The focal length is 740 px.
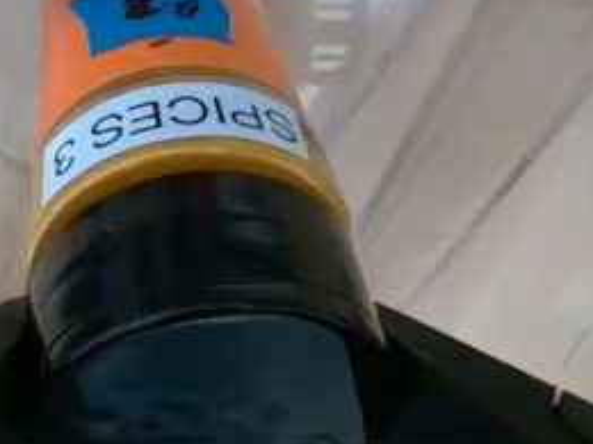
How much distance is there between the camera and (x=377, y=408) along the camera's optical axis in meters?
0.095

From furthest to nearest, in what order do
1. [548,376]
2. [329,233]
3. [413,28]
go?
[548,376]
[413,28]
[329,233]

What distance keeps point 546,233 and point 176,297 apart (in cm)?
20.4

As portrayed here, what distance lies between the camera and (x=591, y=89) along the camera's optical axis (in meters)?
0.246

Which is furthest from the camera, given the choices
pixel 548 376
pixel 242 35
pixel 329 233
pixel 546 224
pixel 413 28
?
pixel 548 376

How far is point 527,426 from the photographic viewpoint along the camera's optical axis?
0.240 ft

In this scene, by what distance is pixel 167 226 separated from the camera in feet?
0.284

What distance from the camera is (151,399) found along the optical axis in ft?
0.282

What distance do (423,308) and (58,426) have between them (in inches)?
7.68

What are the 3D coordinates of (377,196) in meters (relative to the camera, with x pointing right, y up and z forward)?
(0.025, 0.008, 0.251)

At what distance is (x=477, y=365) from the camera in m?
0.087

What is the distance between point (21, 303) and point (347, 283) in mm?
44

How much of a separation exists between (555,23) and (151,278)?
0.191 meters

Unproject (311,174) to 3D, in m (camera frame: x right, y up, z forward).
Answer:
(0.001, 0.006, 0.099)

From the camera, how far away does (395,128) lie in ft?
0.798

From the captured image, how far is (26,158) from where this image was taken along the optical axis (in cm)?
23.1

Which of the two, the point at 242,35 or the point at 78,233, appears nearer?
the point at 78,233

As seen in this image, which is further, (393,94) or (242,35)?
(393,94)

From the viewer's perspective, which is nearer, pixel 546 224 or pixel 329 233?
pixel 329 233

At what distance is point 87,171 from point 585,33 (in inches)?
7.47

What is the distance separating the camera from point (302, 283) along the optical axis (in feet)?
0.280

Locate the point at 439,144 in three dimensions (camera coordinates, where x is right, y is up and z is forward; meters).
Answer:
(0.043, 0.024, 0.247)
